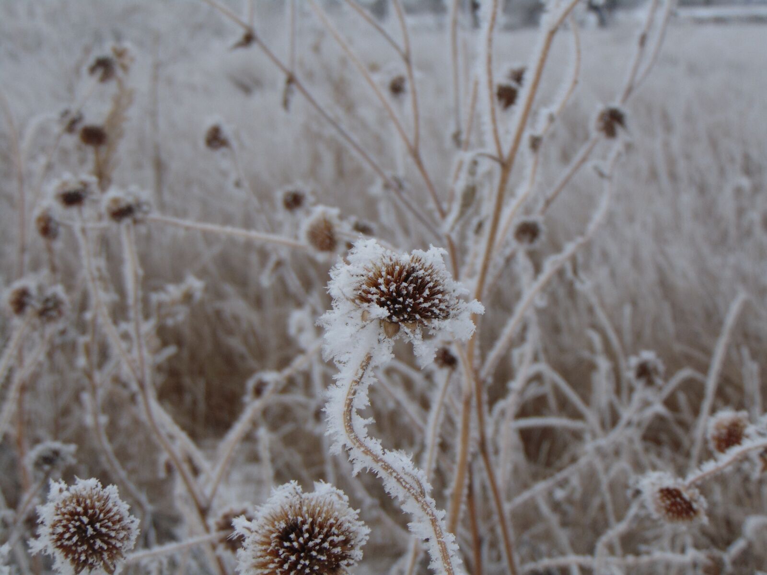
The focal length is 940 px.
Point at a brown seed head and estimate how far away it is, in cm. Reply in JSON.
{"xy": [406, 291], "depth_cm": 19.3}
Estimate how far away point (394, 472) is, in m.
0.186
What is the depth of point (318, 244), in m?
0.293
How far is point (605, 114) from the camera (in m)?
0.352
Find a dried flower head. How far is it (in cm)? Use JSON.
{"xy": [394, 299], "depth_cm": 19.2}
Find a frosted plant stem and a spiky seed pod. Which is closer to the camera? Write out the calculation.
Frosted plant stem: at (714, 376), depth ≈ 38.6 cm
Spiky seed pod: at (673, 499), depth ≈ 25.2 cm
Compare the depths: 25.2 < 38.6
Closer: spiky seed pod
